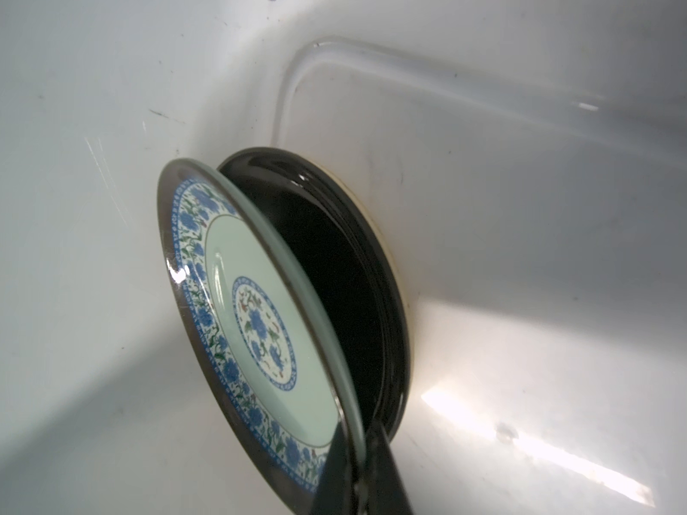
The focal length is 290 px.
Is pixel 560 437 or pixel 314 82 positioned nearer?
pixel 560 437

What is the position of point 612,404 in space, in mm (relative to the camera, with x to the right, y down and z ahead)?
(79, 40, 80)

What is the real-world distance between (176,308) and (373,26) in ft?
0.626

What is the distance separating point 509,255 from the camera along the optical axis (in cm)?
9.0

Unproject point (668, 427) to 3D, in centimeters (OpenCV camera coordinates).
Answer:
(8.9, 4.3, 7.3)

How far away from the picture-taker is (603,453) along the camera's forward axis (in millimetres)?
83

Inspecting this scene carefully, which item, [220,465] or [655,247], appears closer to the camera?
[655,247]

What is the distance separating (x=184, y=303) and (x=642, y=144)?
8.20 inches

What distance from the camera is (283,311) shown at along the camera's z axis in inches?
4.77

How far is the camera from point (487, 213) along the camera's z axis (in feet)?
0.300

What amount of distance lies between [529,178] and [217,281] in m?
0.145

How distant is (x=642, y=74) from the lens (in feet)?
0.215

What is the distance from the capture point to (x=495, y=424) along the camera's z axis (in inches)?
4.05

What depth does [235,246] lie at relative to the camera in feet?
0.431

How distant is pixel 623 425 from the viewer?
79 millimetres

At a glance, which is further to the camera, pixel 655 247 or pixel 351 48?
pixel 351 48

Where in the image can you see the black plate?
(337, 268)
